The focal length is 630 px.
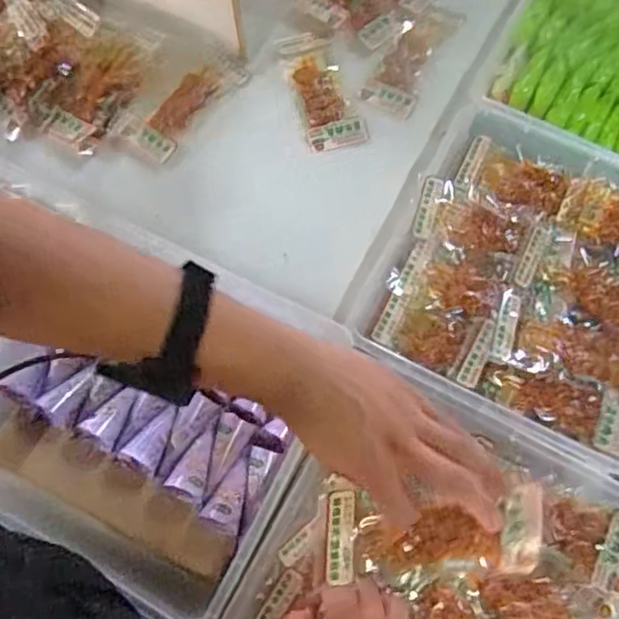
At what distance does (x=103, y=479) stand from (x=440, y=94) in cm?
54.4

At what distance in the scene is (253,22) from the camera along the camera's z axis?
2.374 feet

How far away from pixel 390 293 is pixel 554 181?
21.1cm

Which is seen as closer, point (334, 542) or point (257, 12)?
point (334, 542)

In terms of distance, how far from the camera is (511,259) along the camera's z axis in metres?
0.614

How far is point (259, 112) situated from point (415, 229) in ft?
0.802

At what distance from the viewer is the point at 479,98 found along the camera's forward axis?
685 mm

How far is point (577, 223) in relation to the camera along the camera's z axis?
2.051 ft

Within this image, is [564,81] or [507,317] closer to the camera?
[507,317]

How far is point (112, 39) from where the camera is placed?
740 mm

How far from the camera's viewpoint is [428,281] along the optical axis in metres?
0.608

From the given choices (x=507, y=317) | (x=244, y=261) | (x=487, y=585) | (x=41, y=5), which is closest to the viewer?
(x=487, y=585)

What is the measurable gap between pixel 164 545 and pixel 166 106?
47.6 centimetres

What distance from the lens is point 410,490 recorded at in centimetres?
41.7

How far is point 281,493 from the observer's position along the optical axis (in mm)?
541

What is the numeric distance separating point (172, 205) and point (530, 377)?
41.0 cm

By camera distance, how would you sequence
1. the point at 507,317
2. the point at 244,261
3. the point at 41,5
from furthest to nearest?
the point at 41,5 > the point at 244,261 > the point at 507,317

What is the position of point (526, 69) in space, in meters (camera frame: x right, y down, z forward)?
(0.248, -0.274, 0.717)

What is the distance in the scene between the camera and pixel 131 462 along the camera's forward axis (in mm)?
570

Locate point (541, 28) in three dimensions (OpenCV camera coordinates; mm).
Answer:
(273, -330, 739)

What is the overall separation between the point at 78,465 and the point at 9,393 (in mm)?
92

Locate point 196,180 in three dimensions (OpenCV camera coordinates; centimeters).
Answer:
(-12.6, -14.3, 69.8)
